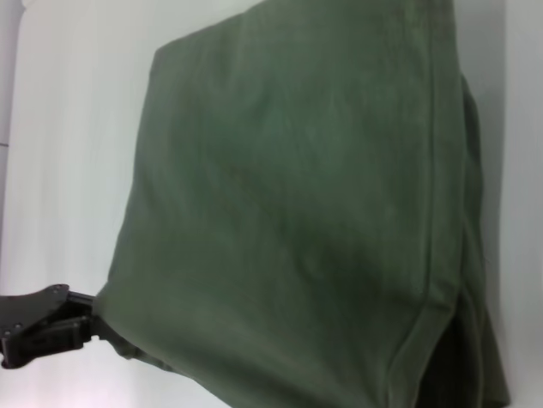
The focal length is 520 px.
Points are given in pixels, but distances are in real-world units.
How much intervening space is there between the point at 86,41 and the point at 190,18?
21.6 cm

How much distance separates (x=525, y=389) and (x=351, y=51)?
0.17 metres

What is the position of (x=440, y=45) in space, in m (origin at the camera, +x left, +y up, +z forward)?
(-0.075, 0.070, 0.232)

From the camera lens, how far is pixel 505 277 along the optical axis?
207 millimetres

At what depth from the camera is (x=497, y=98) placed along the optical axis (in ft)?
0.71

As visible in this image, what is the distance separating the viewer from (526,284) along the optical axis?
20.1cm

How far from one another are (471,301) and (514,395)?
3.8 centimetres

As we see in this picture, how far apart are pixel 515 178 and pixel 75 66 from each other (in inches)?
21.18

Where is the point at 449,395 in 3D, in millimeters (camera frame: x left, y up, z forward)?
(-70, -76, 207)

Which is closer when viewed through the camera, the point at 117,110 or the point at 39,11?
the point at 117,110

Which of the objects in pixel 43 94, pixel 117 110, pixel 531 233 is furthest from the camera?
pixel 43 94

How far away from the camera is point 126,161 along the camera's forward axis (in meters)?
0.49

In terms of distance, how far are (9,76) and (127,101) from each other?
0.42 meters

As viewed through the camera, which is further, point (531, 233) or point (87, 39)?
point (87, 39)

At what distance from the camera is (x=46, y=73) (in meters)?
0.69

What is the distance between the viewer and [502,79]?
0.21 metres

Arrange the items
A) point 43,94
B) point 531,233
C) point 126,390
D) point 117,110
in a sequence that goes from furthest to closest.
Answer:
point 43,94 → point 117,110 → point 126,390 → point 531,233

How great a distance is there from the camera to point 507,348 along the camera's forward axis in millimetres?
204

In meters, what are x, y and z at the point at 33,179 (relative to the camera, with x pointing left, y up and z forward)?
(0.316, 0.033, 0.697)

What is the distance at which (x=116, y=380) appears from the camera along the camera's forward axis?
46.6 centimetres

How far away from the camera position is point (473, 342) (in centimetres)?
20.9

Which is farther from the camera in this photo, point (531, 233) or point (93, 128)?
point (93, 128)

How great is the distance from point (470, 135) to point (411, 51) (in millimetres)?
49
